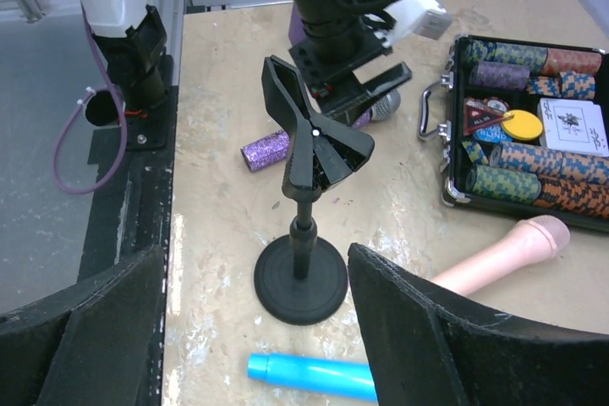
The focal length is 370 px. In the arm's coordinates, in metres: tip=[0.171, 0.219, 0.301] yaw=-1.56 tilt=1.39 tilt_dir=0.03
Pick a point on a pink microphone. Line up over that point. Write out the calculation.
Pink microphone: at (538, 237)
Going straight down, the gripper lands at: (273, 375)
Offset right in the image ≈ 0.291 m
Offset up in the image ≈ 0.130 m
Image right, in the arm's axes = (cos(yaw), sin(yaw)) = (cos(-1.56), sin(-1.56)) = (0.011, -1.000)
Image up, in the arm's axes = (-sin(yaw), cos(yaw)) = (1.000, 0.011)
Move = offset right · image right + offset up · image up = 0.291 · (0.011, -1.000) + 0.130 · (1.000, 0.011) = (0.133, -0.290) m
Target = tip + move = (0.171, 0.219) + (0.133, -0.290) = (0.304, -0.071) m
Distance to move = √(0.133² + (-0.290)²) = 0.319 m
Lined up already (within 0.02 m)? 0.319 ≥ 0.02, so no
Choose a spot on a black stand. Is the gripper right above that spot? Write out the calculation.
Black stand: at (301, 271)
Going straight down, the gripper lands at: (273, 375)
Offset right in the image ≈ 0.033 m
Offset up in the image ≈ 0.101 m
Image right, in the arm's axes = (cos(yaw), sin(yaw)) = (cos(-1.56), sin(-1.56)) = (0.011, -1.000)
Image up, in the arm's axes = (-sin(yaw), cos(yaw)) = (1.000, 0.011)
Move = offset right · image right + offset up · image up = 0.033 · (0.011, -1.000) + 0.101 · (1.000, 0.011) = (0.101, -0.032) m
Target = tip + move = (0.171, 0.219) + (0.101, -0.032) = (0.272, 0.187) m
Distance to move = √(0.101² + (-0.032)²) = 0.106 m
Lined up (within 0.02 m)? 0.106 ≥ 0.02, so no
